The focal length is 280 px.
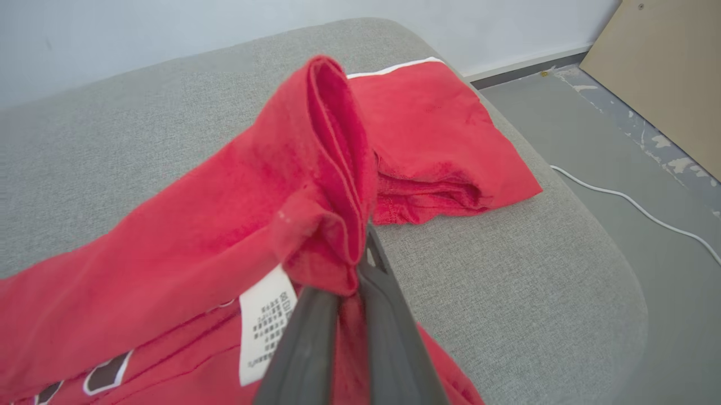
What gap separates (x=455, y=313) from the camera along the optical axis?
0.609 feet

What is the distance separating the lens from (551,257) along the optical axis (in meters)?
0.20

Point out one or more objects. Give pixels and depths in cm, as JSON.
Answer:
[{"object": "red garment", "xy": [439, 129], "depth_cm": 21.1}]

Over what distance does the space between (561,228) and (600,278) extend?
0.04 metres

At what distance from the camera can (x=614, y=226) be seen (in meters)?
0.64

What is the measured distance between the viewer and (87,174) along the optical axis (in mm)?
222

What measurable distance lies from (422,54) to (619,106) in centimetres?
95.1

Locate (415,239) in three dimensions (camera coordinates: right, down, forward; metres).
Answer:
(0.042, 0.013, 0.209)

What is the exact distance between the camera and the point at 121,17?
38.4 cm

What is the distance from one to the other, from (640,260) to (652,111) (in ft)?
1.85

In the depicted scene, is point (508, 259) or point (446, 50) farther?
point (446, 50)

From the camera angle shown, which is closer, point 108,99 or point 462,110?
point 462,110

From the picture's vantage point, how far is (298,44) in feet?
1.11

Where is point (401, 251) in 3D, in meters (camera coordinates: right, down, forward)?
(0.030, 0.021, 0.203)

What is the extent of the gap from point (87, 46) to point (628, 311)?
716 millimetres

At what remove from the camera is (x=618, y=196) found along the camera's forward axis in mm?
692

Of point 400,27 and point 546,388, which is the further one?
point 400,27

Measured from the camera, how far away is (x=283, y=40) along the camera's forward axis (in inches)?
13.77
